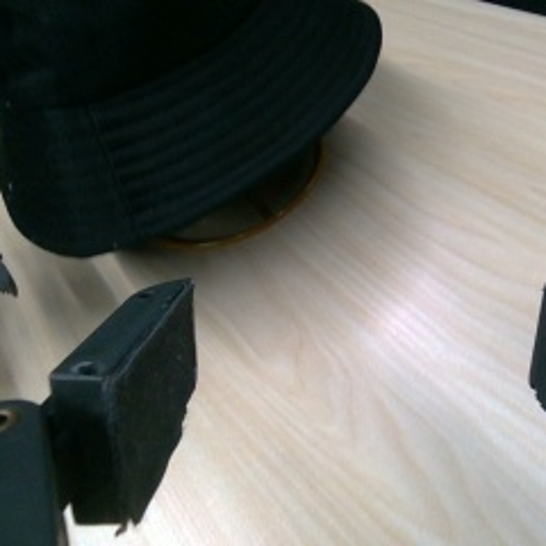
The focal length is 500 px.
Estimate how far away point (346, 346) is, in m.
0.270
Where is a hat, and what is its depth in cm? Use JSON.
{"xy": [169, 96], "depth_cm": 23.0}
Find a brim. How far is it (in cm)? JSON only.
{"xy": [119, 164], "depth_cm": 23.3}
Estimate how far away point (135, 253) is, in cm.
35.5
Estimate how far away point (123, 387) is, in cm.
6.7
